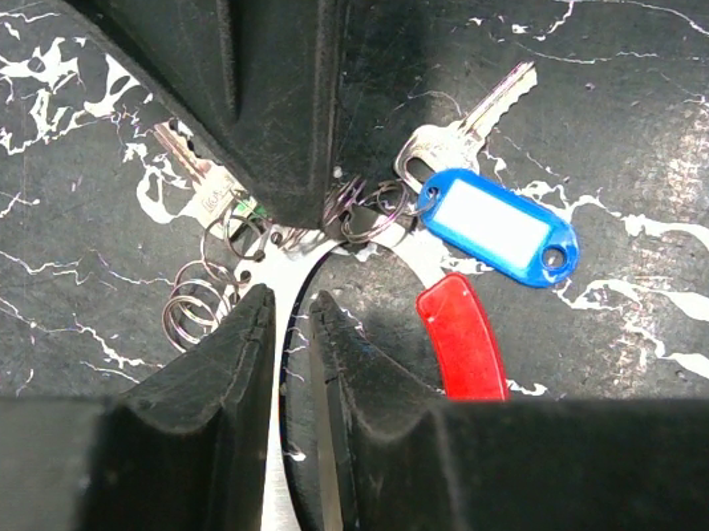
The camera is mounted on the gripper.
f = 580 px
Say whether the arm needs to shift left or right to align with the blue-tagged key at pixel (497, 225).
right

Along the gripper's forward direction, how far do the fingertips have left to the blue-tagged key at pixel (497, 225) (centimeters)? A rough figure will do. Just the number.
3

